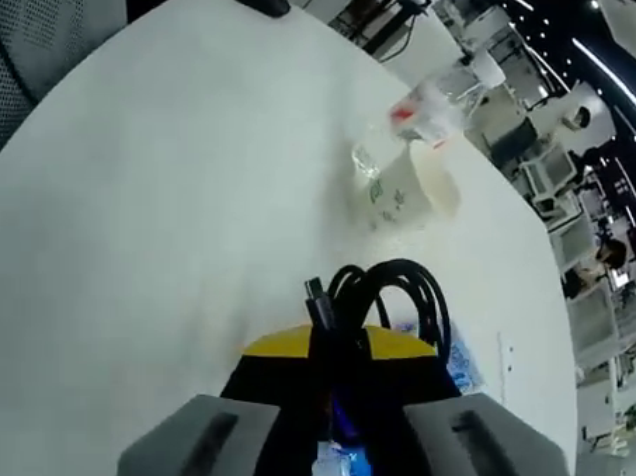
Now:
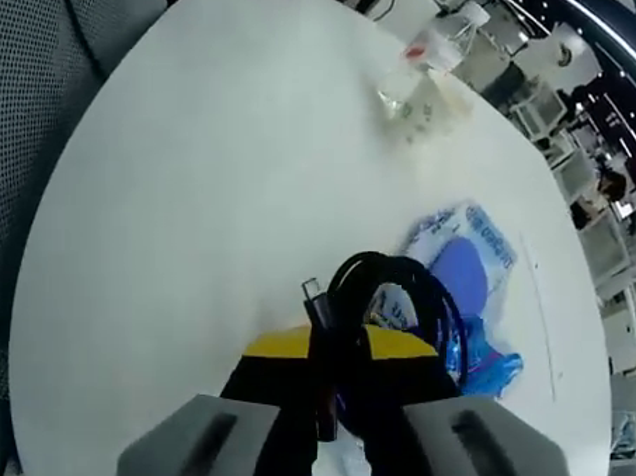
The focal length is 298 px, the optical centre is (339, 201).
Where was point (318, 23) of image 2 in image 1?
[305, 57]
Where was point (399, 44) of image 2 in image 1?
[403, 89]
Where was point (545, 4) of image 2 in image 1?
[569, 61]
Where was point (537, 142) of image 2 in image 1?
[540, 203]
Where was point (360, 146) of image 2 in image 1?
[304, 230]
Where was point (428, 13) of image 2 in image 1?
[449, 57]
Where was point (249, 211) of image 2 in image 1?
[132, 310]
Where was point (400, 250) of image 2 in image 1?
hidden
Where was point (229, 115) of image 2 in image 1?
[140, 179]
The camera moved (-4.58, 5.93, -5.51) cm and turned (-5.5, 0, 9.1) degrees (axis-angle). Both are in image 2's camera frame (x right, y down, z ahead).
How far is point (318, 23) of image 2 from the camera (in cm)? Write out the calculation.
Same point in image 1: (305, 57)
Lens distortion: too large to triangulate
Depth by eye: about 40.0 cm
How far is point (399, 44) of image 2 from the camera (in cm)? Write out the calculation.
Same point in image 1: (403, 89)
Lens distortion: too large to triangulate
Depth by eye: about 55.8 cm
